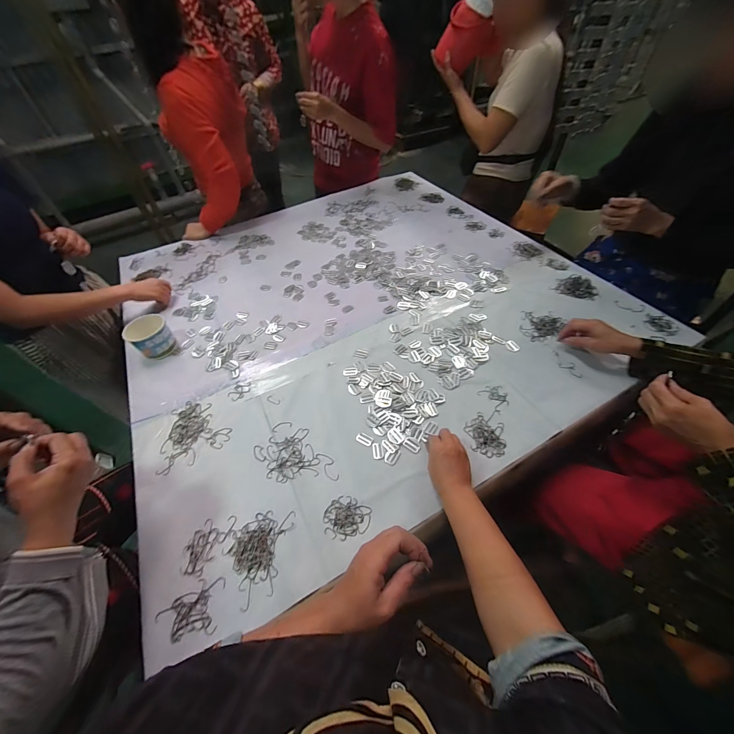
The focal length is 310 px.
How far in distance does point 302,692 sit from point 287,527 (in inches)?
11.51

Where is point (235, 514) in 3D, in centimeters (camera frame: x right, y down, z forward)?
(-22.9, 25.7, 54.7)

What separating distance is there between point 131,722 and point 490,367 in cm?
70.5

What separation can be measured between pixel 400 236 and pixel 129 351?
2.949ft

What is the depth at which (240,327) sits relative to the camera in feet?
2.809

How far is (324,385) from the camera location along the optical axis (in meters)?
0.710

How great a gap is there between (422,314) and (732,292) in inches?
42.88

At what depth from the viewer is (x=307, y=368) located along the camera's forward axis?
0.742 meters

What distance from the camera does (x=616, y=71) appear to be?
1.317m

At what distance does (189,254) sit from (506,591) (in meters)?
1.303

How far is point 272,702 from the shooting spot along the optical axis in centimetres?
23.4

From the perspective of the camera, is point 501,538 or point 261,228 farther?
point 261,228

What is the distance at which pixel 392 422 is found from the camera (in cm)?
63.5

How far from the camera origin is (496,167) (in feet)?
4.347

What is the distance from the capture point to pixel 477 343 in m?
0.754

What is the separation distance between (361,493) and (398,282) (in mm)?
612

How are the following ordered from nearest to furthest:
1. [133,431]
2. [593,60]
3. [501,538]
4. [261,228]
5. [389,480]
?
[501,538] → [389,480] → [133,431] → [261,228] → [593,60]

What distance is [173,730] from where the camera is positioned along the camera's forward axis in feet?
0.640

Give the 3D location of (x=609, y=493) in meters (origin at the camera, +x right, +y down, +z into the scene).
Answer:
(0.457, 0.238, 0.590)

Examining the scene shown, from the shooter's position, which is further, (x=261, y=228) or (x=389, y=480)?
(x=261, y=228)

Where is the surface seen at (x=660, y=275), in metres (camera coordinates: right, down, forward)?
(0.840, -0.261, 0.899)

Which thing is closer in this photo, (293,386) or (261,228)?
(293,386)

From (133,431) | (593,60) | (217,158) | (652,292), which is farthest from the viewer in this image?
(593,60)
